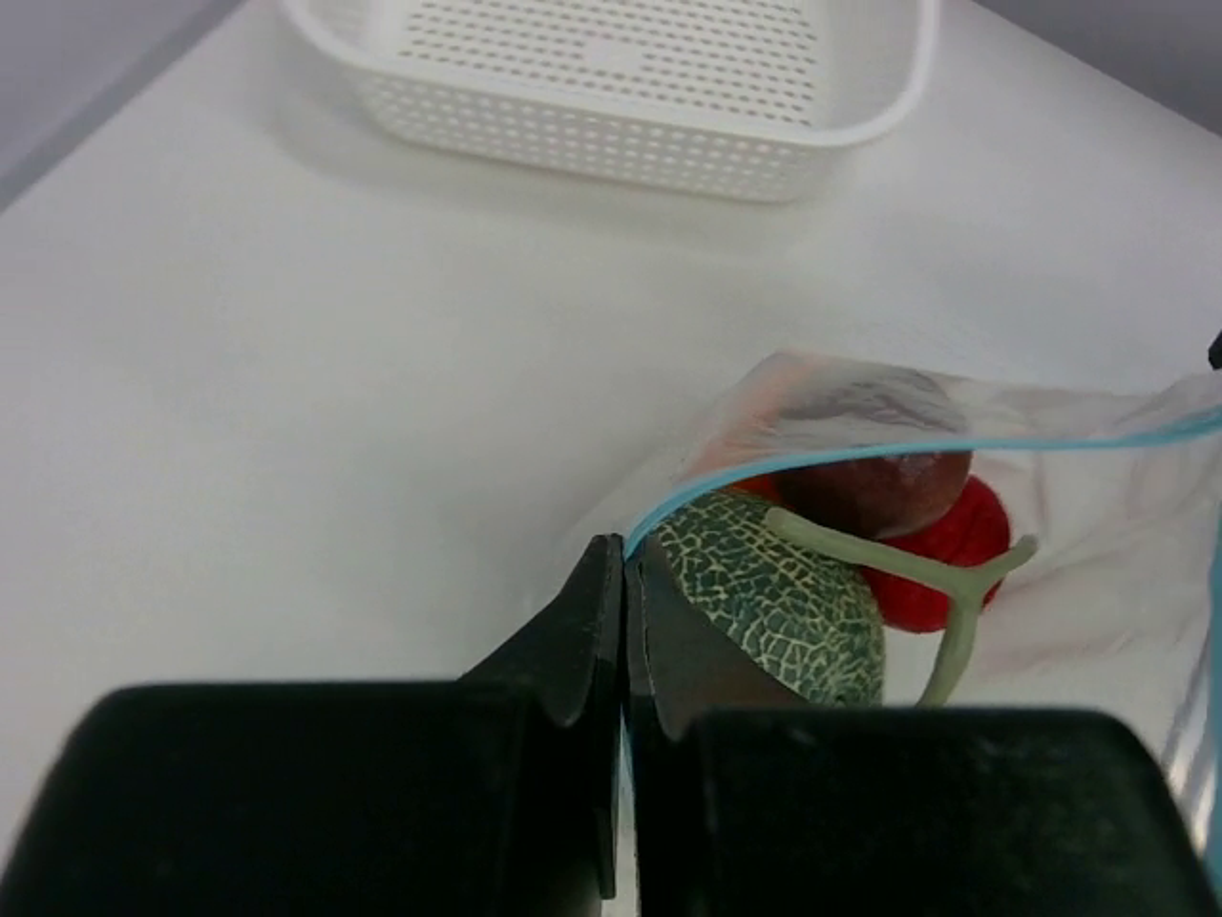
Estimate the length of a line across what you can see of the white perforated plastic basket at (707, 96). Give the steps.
Real size ~ 30.4 cm
Edges: (361, 100), (915, 100)
Size in pixels = 915 - 361 = 554 px
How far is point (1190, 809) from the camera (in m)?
0.380
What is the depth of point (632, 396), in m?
0.421
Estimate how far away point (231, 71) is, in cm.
46.4
